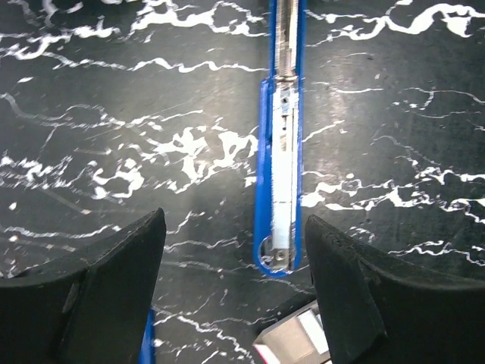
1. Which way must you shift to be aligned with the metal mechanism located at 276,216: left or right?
Right, I think.
